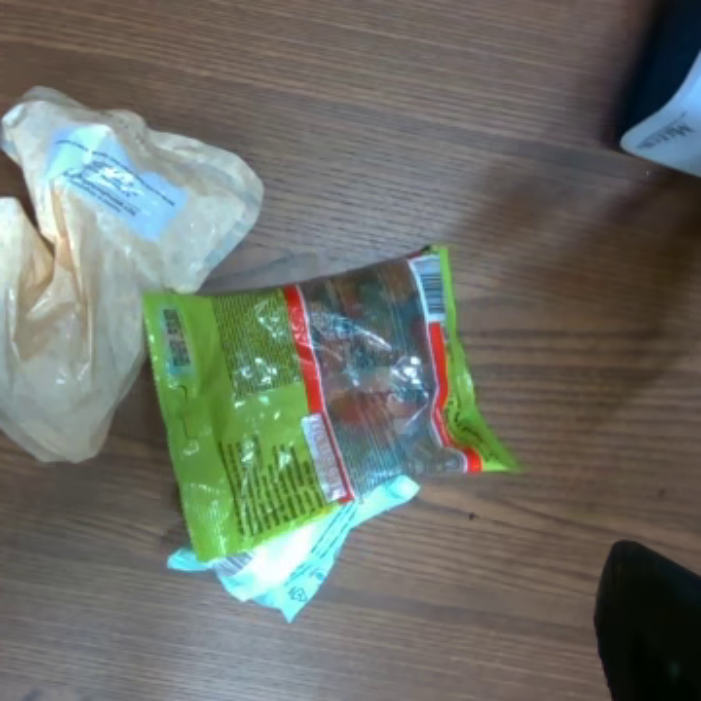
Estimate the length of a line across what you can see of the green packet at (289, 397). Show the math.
Physical size: about 17.2 cm
Edges: (167, 431), (462, 351)
Apparent size = sqrt((462 - 167)^2 + (431 - 351)^2) = 306 px
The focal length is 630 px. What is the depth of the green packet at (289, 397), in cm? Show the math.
Distance = focal length * physical size / apparent size = 630 * 17.2 / 306 = 35.4 cm
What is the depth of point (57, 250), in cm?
30.6
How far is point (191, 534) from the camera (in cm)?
32.5
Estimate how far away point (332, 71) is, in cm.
36.6
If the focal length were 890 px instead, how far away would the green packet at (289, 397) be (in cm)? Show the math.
Distance = focal length * physical size / apparent size = 890 * 17.2 / 306 = 50.0 cm
